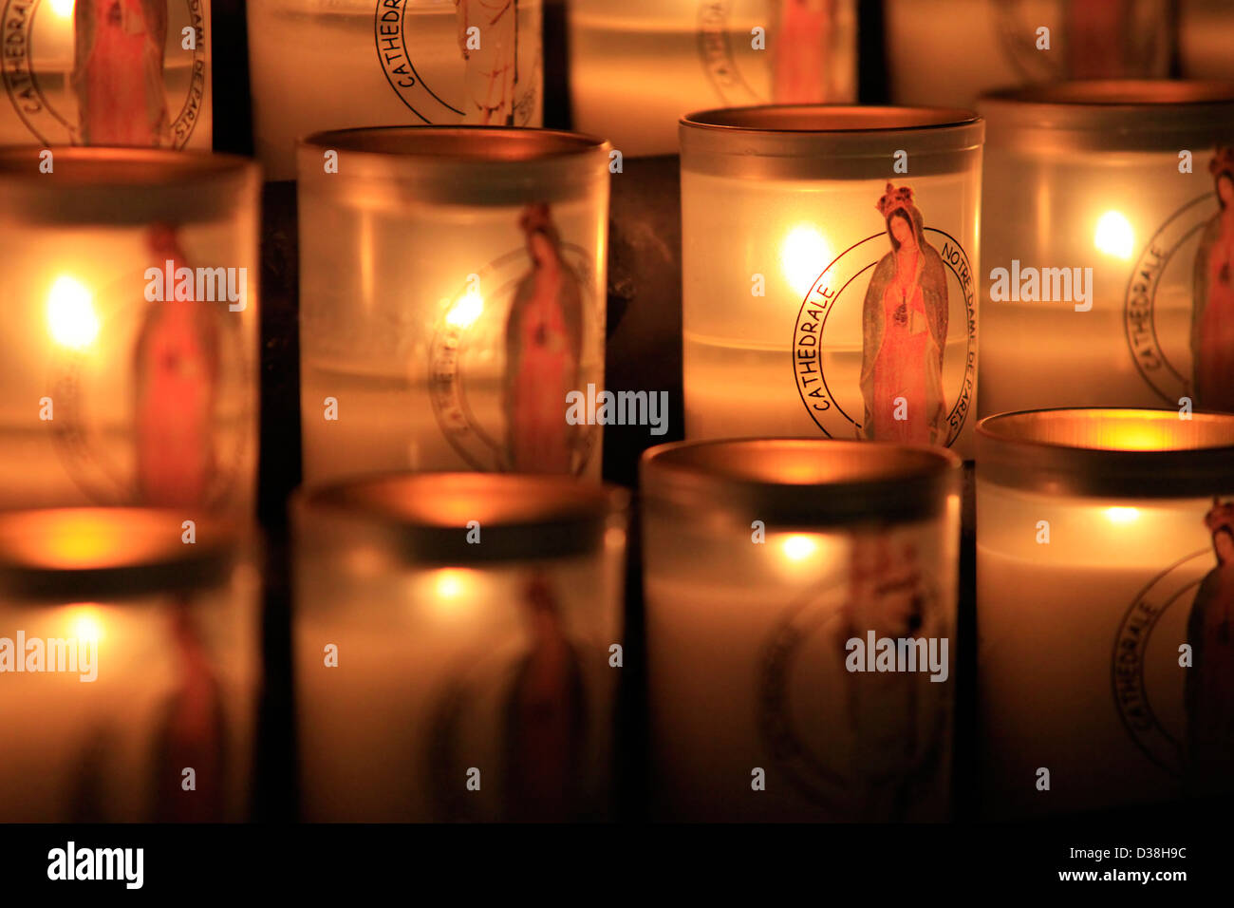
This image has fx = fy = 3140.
Please tell me the depth of the gold rim of jar @ column 459, row 503 as seen from the camera. A rough figure will do. 58 centimeters
What's the grasp width for the glass candle holder @ column 800, row 628? A rough figure will do. 6 centimeters
I'm curious how wide the lit candle flame @ column 72, row 314 is. A rough figure will do. 1 centimeter
What would a ruler say the gold rim of jar @ column 459, row 503 is, lengthwise? A rough figure will do. 6 centimeters
From this vantage point, how far off is the lit candle flame @ column 72, row 314? A rough figure will do. 60 centimeters
How long would the virgin mary image @ column 542, row 354 be if I held it up to a ruler? A rough figure will do. 5 centimeters
